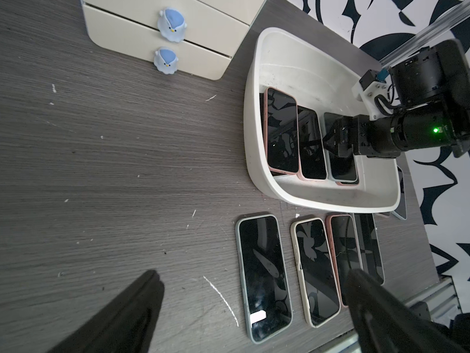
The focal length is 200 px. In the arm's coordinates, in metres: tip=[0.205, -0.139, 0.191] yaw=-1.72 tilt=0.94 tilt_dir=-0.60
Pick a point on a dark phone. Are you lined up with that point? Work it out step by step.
Dark phone: at (312, 159)
Where the gripper would land if lowered vertically: (175, 260)
Gap right in the picture: about 0.235 m
Gap up in the picture: about 0.165 m
Picture right, in the arm's axes = (cos(yaw), sin(yaw)) = (cos(-1.72), sin(-1.72)) = (-0.149, -0.989)
Picture up, in the arm's axes = (-sin(yaw), cos(yaw)) = (0.989, -0.149)
Move = gap right * picture right + gap up * picture up = 0.235 * (-0.149, -0.989) + 0.165 * (0.989, -0.149) = (0.128, -0.257) m
New position = tip + move = (0.205, -0.139) + (0.128, -0.257) = (0.333, -0.396) m
Length of the move = sqrt(0.128^2 + (-0.257)^2) = 0.287 m
Lined up (within 0.02 m)? 0.287 >= 0.02, so no
